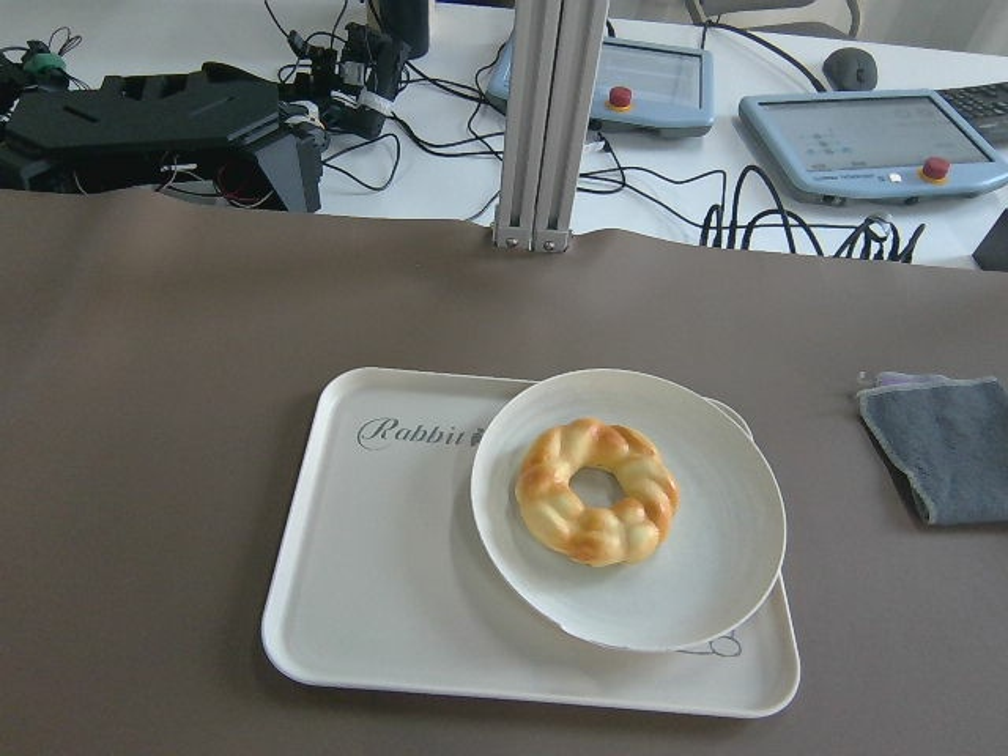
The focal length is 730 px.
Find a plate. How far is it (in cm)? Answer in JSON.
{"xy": [712, 574], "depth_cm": 45.5}
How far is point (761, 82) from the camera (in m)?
1.090
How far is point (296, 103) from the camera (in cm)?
85.5
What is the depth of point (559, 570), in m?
0.450
